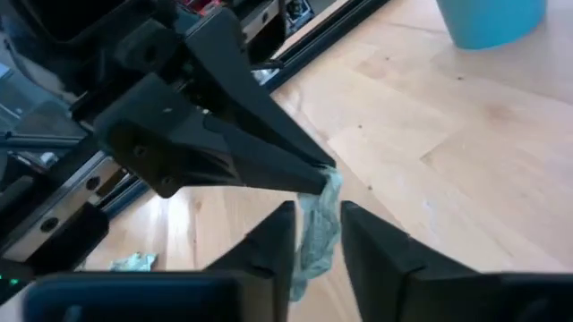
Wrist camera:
Input: Tell me the distance between the spot at (55,20) and the crumpled pale green Stevia sachet at (319,223). Answer in cm. Round it. Return JSON.
Output: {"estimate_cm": 12}
Input: Farther one, the spot at (497,58) or the crumpled pale green Stevia sachet at (319,223)? Return JSON.
Output: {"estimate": "spot at (497,58)"}
Input: Check which of the spot at (433,213) and the spot at (140,86) is farther from the camera. Return JSON.
Output: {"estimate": "spot at (433,213)"}
